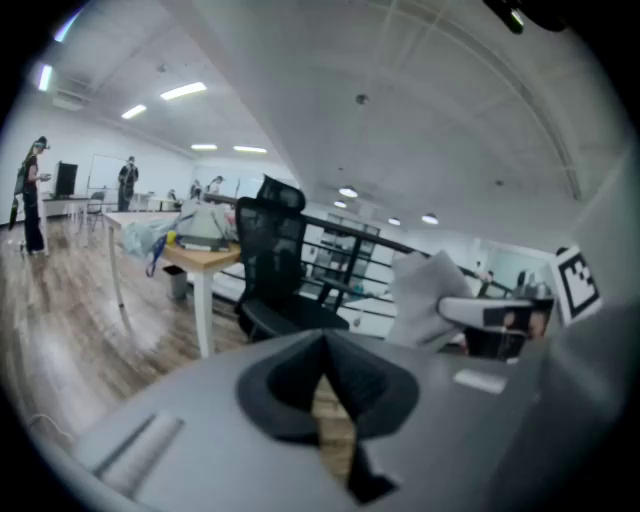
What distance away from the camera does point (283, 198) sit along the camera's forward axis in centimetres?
83.2

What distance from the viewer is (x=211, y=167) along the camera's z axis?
16.035 feet

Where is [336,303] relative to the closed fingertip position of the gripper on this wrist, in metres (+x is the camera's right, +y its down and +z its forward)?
(0.142, 0.412, 1.340)

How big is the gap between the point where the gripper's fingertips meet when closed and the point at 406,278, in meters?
0.12

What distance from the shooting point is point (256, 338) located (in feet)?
1.67

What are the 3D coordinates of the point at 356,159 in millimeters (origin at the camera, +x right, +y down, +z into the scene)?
(968, -2693, 3675)

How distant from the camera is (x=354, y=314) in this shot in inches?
59.57

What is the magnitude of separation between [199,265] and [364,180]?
527.3 cm

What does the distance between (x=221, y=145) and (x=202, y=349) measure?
6.21 m

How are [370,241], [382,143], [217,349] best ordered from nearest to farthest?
1. [217,349]
2. [370,241]
3. [382,143]

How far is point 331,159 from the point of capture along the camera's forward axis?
3972mm

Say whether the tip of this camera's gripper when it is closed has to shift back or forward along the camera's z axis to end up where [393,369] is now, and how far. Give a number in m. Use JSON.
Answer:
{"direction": "back", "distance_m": 0.060}

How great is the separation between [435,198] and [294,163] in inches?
179.80

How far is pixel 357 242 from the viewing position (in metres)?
1.32

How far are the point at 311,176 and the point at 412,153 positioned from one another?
3.13 meters

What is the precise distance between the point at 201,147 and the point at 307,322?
23.125 feet

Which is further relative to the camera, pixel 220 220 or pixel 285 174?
pixel 285 174

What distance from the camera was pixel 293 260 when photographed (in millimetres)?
953

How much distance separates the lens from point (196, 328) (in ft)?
2.97

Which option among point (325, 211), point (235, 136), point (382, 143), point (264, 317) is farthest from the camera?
point (325, 211)

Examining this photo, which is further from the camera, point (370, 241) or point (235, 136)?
point (235, 136)

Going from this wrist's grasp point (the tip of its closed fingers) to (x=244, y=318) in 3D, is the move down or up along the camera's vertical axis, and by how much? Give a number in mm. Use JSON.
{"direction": "down", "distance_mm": 254}

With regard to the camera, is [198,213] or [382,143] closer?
[198,213]

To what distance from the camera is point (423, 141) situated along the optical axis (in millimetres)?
2224

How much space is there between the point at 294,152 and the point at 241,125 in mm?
2060

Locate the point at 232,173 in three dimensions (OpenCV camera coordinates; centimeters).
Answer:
(-340.9, -320.1, 484.3)

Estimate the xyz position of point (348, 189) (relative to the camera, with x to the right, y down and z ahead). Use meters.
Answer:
(0.851, -2.121, 4.458)
